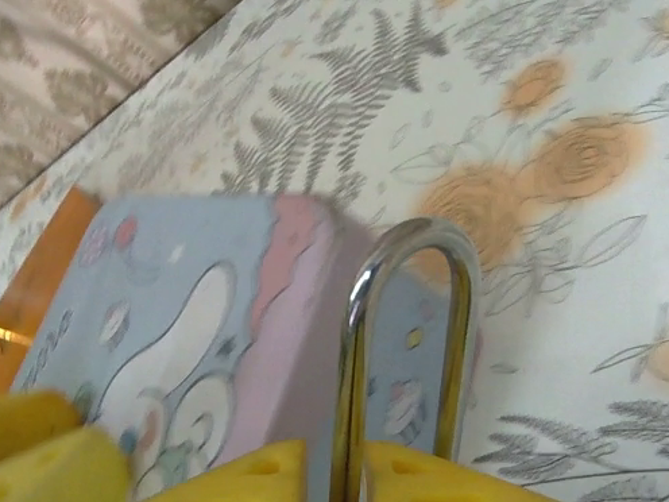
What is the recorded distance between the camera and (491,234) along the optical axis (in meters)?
0.173

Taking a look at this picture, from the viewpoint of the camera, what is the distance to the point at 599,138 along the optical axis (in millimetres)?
163

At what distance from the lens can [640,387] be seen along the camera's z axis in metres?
0.127

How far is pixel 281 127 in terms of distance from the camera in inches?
11.22

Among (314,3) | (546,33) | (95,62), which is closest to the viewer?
(546,33)

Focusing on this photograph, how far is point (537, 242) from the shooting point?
0.161m

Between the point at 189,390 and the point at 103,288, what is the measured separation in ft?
0.212

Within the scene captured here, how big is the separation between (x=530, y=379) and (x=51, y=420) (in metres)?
0.129

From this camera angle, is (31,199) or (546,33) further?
(31,199)

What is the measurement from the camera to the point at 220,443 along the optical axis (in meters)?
0.104

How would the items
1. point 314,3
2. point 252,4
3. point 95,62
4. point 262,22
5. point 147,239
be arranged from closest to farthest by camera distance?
point 147,239
point 314,3
point 262,22
point 252,4
point 95,62

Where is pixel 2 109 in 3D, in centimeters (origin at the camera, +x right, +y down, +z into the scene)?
(-31.9, -13.5, 50.3)

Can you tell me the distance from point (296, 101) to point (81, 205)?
0.192 metres

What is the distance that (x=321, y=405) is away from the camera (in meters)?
0.105

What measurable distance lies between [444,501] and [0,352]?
1.262 feet

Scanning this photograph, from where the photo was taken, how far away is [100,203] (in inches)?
15.70

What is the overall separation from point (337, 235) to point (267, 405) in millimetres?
37

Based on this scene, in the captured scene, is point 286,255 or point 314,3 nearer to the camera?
point 286,255

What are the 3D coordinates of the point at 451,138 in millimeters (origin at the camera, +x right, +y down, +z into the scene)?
(45, -43, 203)

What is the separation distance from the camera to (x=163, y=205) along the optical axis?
0.161 m

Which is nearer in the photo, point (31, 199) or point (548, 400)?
point (548, 400)

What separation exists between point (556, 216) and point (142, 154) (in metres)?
0.321

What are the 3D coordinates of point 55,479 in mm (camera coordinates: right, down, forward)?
(-53, 43, 98)
